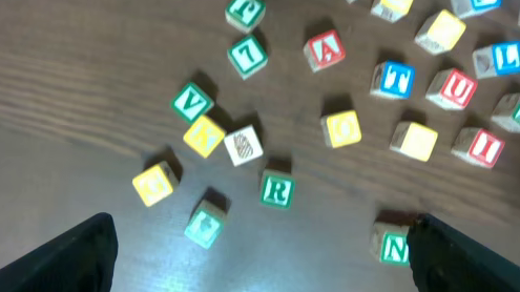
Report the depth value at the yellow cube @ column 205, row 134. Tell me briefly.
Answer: Roughly 33.0 cm.
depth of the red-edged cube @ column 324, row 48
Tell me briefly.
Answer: 33.6 cm or so.
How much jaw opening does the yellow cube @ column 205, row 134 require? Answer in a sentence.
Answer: It's about 2.9 cm across.
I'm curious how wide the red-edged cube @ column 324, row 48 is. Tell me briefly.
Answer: Probably around 3.6 cm.
